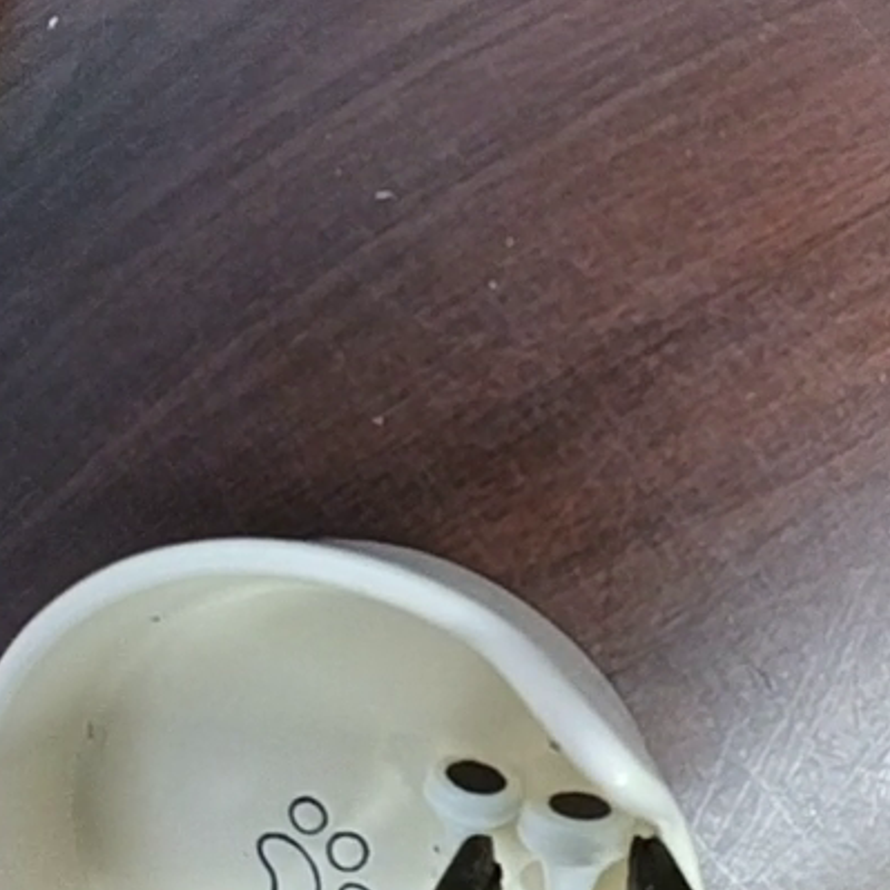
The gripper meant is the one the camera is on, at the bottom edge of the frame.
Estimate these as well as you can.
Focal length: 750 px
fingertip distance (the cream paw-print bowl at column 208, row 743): 70 mm
